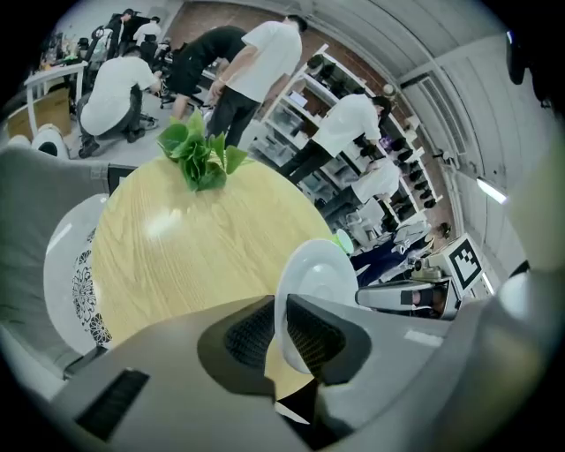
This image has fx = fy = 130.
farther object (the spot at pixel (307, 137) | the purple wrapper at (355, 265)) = No purple wrapper in this image.
